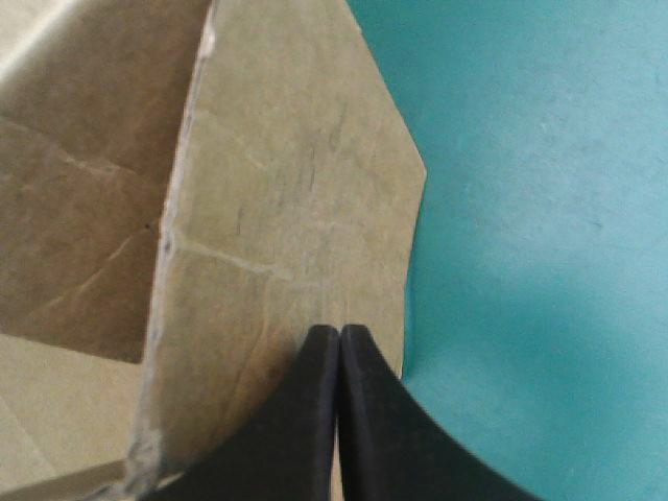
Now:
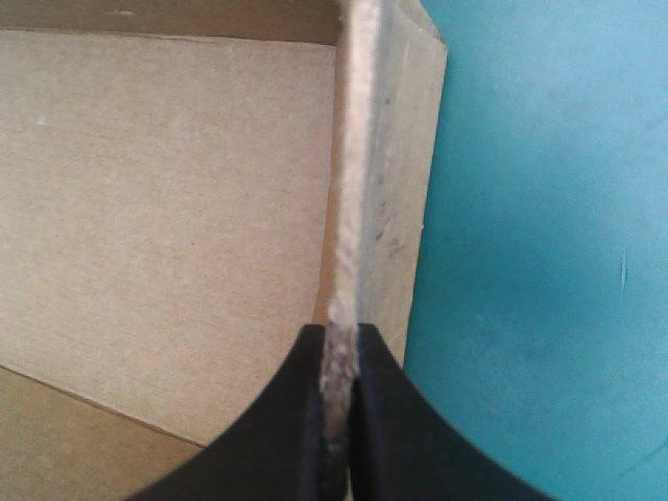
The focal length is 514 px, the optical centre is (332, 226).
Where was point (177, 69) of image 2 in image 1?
out of view
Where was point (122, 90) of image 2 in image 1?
out of view
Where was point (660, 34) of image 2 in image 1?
out of view
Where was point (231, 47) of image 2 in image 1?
out of view
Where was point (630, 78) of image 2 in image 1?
out of view
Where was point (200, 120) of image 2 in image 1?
out of view
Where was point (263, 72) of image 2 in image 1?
out of view
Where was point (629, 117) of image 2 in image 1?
out of view
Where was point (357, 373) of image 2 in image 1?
on the gripper
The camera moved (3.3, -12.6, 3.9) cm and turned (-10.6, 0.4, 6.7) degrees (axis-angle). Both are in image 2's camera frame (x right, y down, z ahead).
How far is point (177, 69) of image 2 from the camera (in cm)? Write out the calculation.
Same point in image 1: out of view, so can't triangulate
Depth by eye ≈ 20.3 cm
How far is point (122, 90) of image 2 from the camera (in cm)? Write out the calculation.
Same point in image 1: out of view, so can't triangulate
Depth by eye ≈ 21.5 cm
